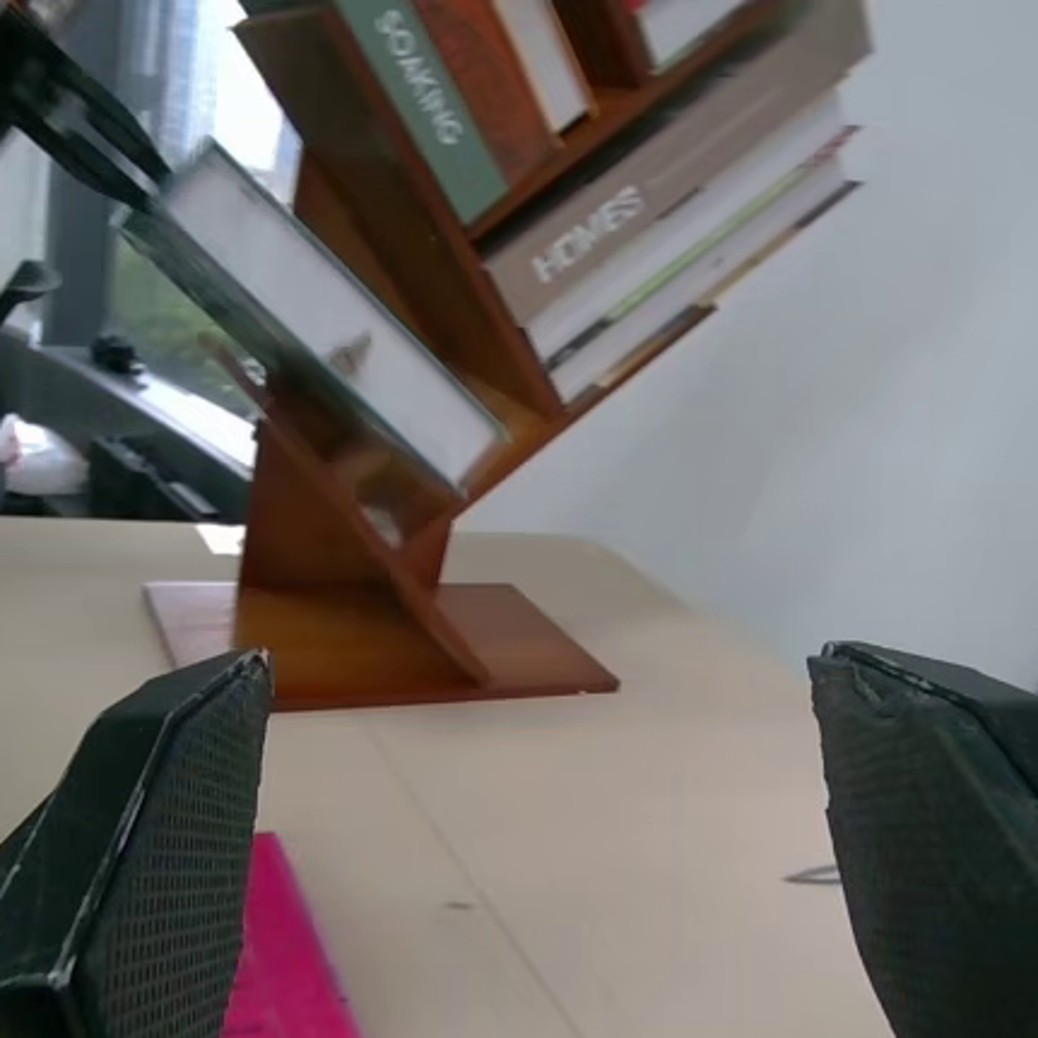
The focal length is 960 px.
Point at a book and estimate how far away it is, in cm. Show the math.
Pixel: (311, 299)
Edges: (165, 185), (469, 470)
Apparent span = √((469 − 165)² + (470 − 185)²) = 417 px
Actual span ≈ 18.9 cm
Depth = focal length × actual span / apparent span = 960 × 18.9 / 417 = 43.5 cm
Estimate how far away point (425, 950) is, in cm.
36.8
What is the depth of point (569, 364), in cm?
44.8
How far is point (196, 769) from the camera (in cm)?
8.0
